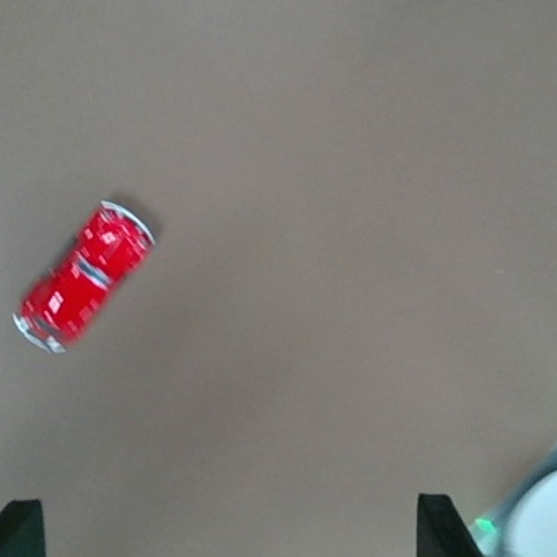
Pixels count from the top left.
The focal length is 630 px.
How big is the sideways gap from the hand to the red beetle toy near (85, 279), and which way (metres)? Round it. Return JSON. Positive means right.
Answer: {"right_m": -0.12}
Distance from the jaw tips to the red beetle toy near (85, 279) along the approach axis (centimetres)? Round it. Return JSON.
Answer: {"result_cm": 26}
